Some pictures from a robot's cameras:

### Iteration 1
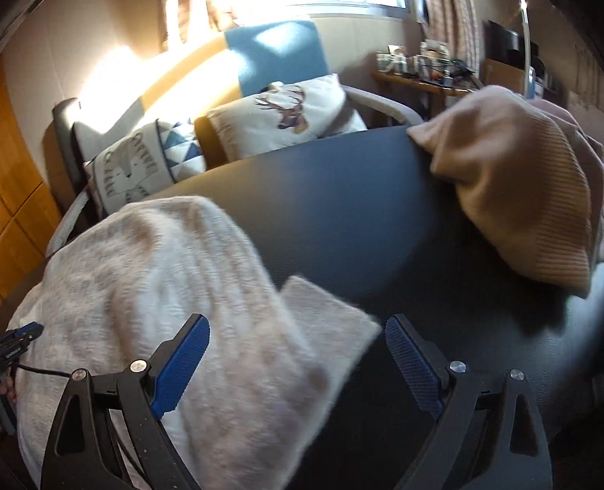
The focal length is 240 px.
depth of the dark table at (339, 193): 30.5 cm

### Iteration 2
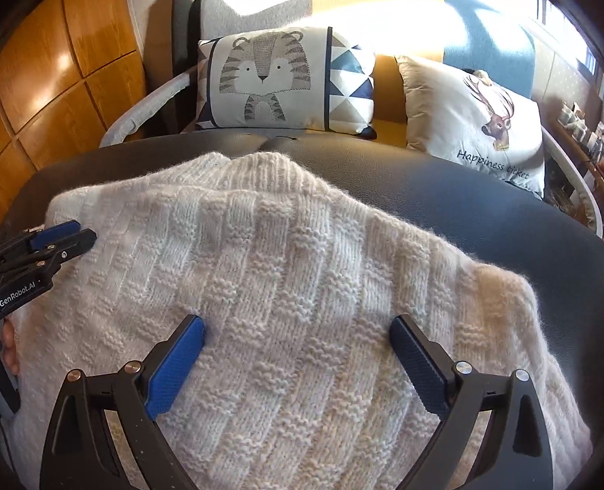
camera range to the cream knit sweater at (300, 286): 11.6 cm
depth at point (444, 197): 18.0 cm
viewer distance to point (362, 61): 44.3 cm

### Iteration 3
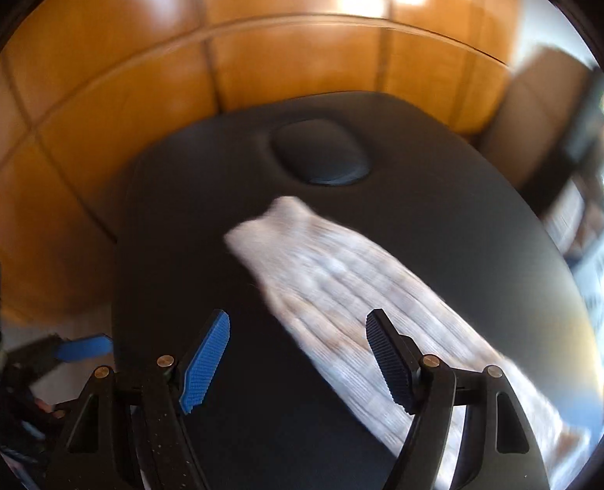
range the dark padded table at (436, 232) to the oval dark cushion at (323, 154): 17.0 cm
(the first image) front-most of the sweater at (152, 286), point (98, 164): the sweater at (152, 286)
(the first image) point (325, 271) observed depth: 22.4 cm
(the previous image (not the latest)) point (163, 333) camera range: 10.5 cm
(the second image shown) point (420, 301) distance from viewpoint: 11.1 cm
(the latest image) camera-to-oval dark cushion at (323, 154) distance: 29.4 cm
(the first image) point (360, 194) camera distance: 29.7 cm
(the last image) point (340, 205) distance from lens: 23.8 cm
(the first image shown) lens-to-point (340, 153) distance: 38.5 cm
